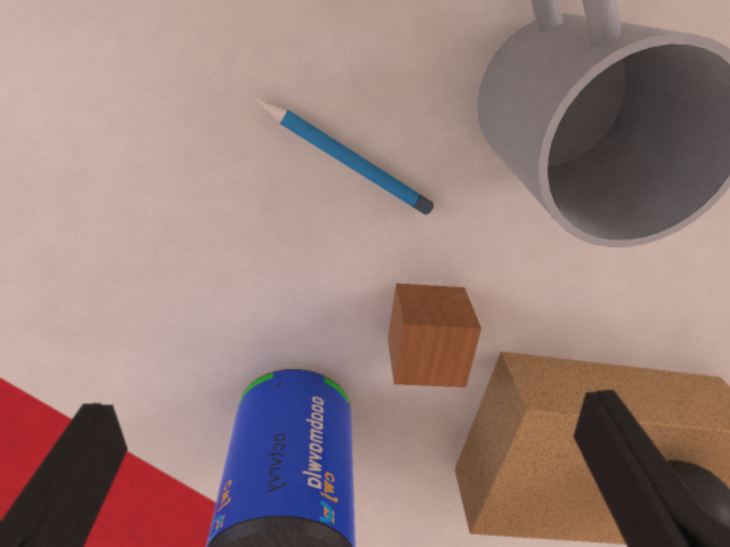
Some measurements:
Q1. whether the pen at <349, 157> is farther from the viewer than the box at <541, 457>
(Y/N)
A1. N.

Q2. Can you estimate how far the box at <541, 457> is from the block at <432, 335> in cm? Leave out the unit.
A2. 10.8

Q3. what is distance of the point at <185, 229> to the camera
[cm] Leave out the unit.
A3. 27.6

Q4. How far from the can at <288, 466> is the mug at <617, 128> in cm? Leave out the unit.
A4. 23.2

Q5. distance from camera to the can at <288, 466> in cm? Leave out the unit.
A5. 25.9

Q6. Quick one: depth of the point at <66, 197> in cm? Leave out the unit.
A6. 26.4

Q7. From the camera's viewpoint, is the point at <276, 530> closer in than the block at <432, 335>? (Y/N)
A7. Y.

